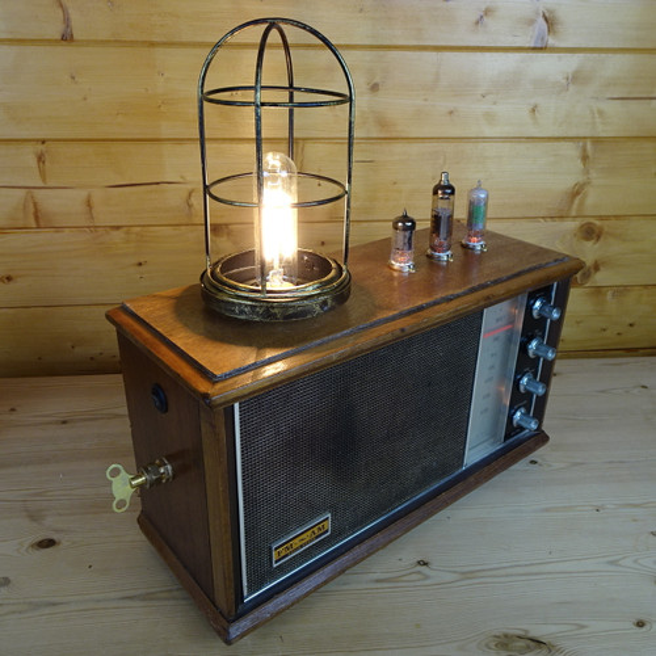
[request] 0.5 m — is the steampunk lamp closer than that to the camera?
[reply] No.
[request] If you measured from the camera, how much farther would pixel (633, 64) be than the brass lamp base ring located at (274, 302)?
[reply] By about 0.308 m.
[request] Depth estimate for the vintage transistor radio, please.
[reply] Depth: 0.756 m.
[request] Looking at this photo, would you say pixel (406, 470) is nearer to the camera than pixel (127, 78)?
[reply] Yes.
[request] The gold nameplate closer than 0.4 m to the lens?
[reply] No.
